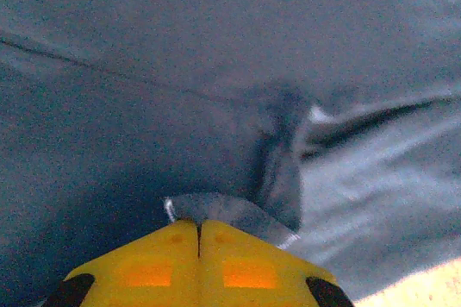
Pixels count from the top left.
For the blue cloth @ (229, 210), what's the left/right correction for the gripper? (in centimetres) 1.1 centimetres to the right
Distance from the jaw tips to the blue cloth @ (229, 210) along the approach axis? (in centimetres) 2.5 centimetres
